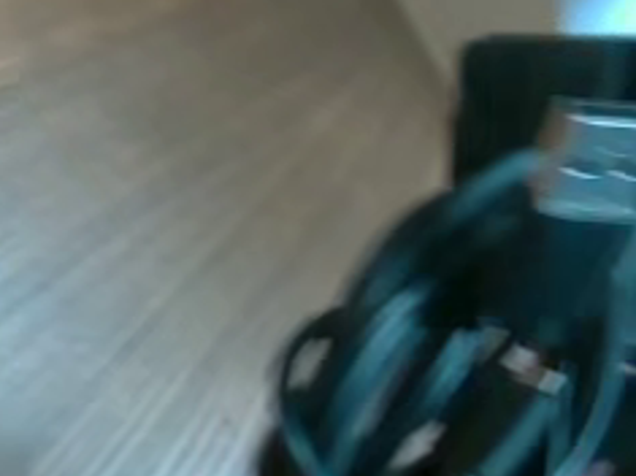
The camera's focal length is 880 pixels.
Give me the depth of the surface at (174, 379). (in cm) around 38.6 cm
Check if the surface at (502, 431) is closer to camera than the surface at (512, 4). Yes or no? yes
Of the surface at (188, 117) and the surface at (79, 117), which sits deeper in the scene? the surface at (188, 117)
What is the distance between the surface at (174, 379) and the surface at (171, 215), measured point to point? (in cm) around 8.7 cm
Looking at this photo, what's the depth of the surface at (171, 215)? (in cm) around 43.1 cm
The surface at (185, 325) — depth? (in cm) around 40.8 cm
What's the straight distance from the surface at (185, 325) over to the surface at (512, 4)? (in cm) around 60.3 cm
